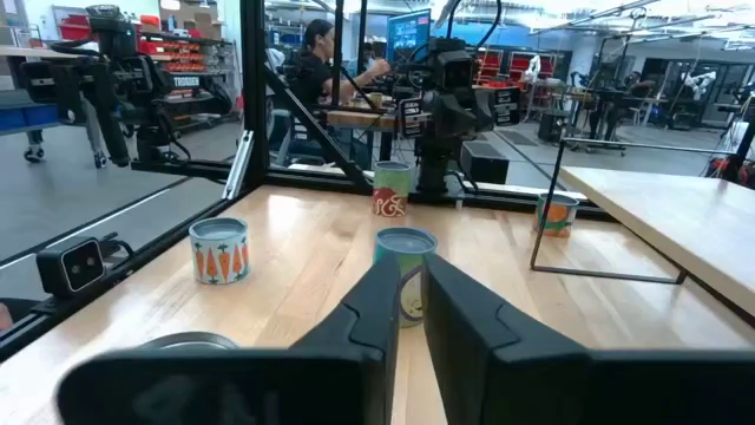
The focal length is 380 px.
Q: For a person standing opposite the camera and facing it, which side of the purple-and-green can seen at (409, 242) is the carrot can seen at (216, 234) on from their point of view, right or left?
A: Right.
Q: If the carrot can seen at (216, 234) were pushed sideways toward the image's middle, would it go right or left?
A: Right.
